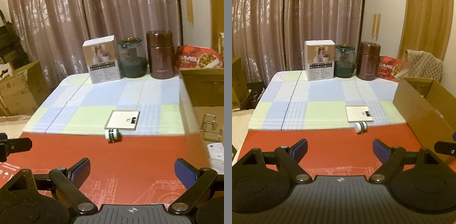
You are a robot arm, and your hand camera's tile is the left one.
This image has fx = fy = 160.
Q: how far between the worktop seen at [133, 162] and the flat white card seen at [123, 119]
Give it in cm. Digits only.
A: 16
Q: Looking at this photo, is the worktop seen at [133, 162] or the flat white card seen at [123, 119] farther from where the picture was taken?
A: flat white card
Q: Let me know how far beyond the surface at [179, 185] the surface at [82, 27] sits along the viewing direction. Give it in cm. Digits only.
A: 116
